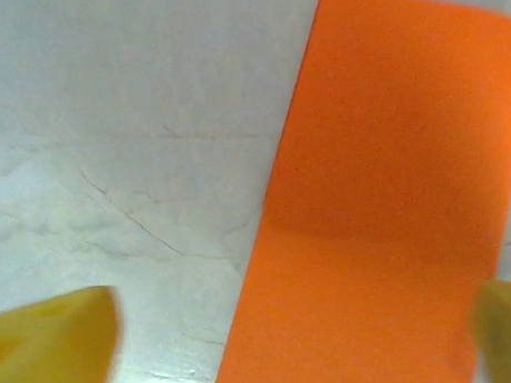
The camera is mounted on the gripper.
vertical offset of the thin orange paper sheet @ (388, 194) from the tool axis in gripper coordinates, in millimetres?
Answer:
It's 26 millimetres down.
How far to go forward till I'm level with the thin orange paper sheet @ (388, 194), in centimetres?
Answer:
Roughly 8.5 centimetres.
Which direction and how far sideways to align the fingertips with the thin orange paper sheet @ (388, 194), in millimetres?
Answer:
39 millimetres right or so.
